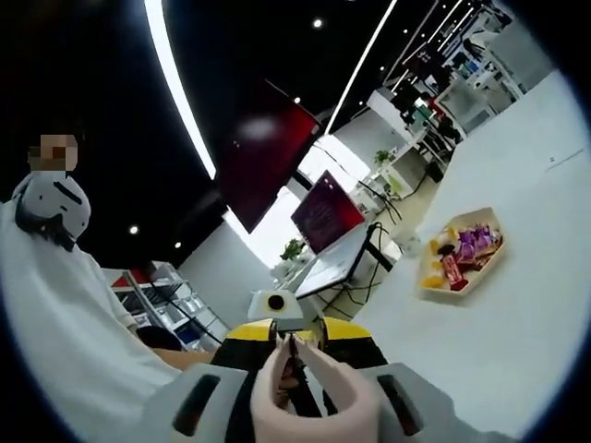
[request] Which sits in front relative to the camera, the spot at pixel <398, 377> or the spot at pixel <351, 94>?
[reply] The spot at pixel <398, 377>
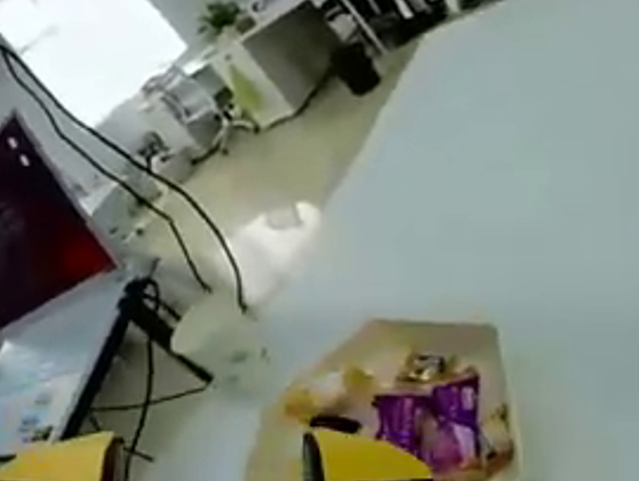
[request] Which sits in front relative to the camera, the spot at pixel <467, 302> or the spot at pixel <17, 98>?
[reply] The spot at pixel <467, 302>
